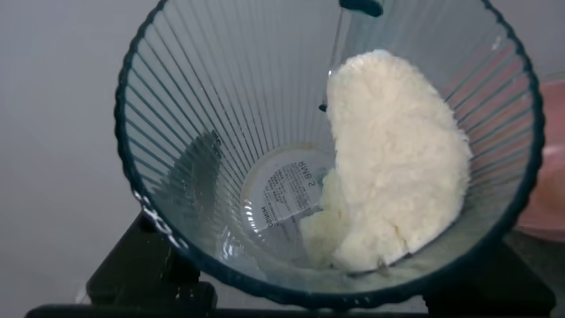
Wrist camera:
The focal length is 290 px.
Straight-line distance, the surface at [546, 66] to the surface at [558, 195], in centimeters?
13.7 centimeters.
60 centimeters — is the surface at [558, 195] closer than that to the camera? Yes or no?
Yes.
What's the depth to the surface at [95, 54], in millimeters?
325 millimeters.
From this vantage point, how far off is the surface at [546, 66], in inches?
11.6 inches.
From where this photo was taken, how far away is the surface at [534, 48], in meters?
0.287 meters.
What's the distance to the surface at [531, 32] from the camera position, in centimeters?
27.9 centimeters.
